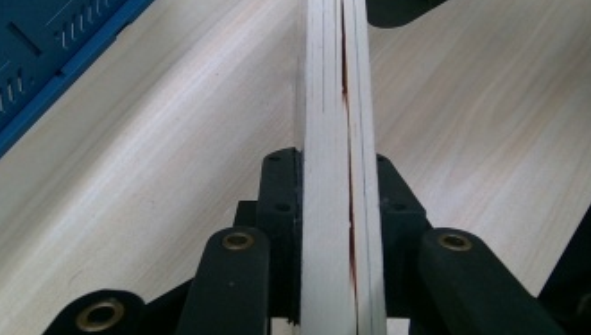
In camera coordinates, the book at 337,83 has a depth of 85 millimeters.
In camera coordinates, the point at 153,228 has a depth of 189 millimeters.
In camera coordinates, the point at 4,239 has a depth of 183 millimeters.
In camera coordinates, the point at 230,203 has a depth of 195 millimeters.
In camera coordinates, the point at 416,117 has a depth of 214 millimeters.
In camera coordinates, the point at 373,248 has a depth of 73 millimeters.
